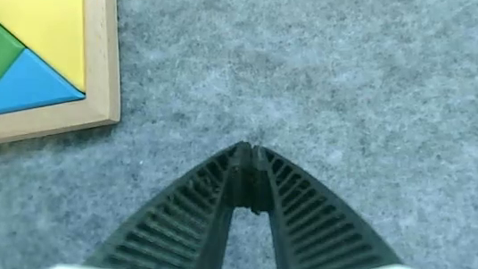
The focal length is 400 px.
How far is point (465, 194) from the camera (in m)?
0.13
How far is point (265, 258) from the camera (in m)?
0.14
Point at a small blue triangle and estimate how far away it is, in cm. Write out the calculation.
Location: (30, 84)
Opposite edges: (23, 50), (33, 108)
Span in pixels = √((33 - 23)² + (108 - 50)²) = 59 px
Actual span ≈ 2.3 cm
Distance from the camera = focal length × actual span / span in pixels = 400 × 2.3 / 59 = 15.6 cm
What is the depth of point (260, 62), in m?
0.15
